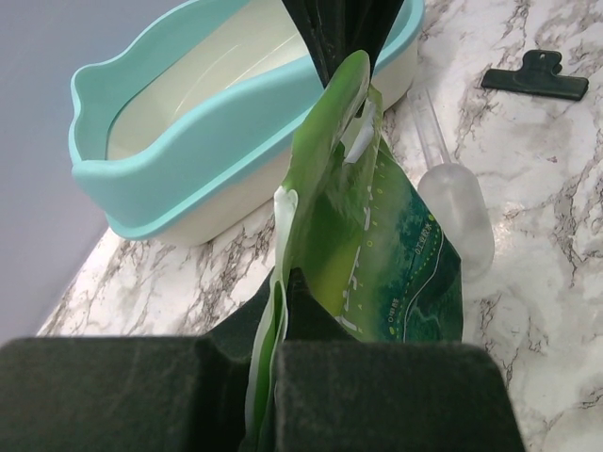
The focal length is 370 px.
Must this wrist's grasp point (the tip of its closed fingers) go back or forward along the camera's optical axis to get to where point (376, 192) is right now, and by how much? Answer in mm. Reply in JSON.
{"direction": "forward", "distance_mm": 69}

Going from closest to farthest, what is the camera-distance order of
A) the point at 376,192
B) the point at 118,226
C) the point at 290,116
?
the point at 376,192 → the point at 290,116 → the point at 118,226

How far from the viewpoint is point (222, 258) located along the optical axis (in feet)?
1.597

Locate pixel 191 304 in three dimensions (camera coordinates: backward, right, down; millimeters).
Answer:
(-476, -145, 96)

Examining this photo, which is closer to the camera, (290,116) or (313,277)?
(313,277)

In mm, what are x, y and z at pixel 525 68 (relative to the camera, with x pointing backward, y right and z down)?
(-394, 239, -175)

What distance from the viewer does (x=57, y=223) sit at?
59.0 centimetres

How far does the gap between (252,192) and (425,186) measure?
20.2 cm

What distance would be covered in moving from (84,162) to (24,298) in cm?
34.8

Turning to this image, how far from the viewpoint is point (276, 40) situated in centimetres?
62.7

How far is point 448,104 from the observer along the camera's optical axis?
0.435 metres

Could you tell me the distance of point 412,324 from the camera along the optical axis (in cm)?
23.7

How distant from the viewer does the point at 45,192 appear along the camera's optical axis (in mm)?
564

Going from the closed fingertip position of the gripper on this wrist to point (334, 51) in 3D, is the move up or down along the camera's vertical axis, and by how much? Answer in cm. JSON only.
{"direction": "up", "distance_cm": 9.7}

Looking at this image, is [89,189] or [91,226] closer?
[89,189]

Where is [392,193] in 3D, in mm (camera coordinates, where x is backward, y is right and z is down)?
(-231, 55, -23)

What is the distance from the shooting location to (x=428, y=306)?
0.838 feet

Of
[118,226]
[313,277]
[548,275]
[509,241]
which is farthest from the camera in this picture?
[118,226]

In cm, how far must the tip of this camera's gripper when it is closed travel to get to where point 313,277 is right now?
1.4

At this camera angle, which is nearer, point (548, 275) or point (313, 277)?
point (313, 277)

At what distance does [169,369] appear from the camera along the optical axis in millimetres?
33

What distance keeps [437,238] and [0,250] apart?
614 millimetres

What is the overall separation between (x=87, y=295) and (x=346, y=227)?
1.821 feet

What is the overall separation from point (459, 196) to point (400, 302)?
193 mm

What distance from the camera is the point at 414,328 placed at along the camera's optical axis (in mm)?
240

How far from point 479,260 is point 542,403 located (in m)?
0.123

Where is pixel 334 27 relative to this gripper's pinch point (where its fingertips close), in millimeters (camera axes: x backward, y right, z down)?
(-2, 19, -103)
